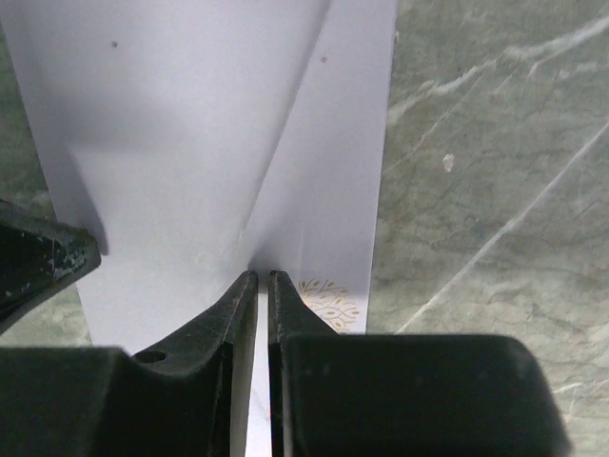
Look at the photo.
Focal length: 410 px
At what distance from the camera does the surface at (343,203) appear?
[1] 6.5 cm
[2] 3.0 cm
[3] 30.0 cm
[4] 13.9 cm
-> [4] 13.9 cm
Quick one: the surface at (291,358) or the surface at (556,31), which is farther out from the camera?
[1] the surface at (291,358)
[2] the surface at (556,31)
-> [2] the surface at (556,31)
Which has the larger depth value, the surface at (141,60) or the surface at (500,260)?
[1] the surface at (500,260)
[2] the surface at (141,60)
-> [1] the surface at (500,260)
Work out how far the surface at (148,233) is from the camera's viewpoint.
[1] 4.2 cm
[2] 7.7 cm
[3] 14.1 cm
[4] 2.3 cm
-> [3] 14.1 cm
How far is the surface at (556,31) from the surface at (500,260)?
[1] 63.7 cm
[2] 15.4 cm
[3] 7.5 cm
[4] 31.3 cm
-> [3] 7.5 cm
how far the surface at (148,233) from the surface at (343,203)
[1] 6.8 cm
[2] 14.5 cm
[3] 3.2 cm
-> [1] 6.8 cm
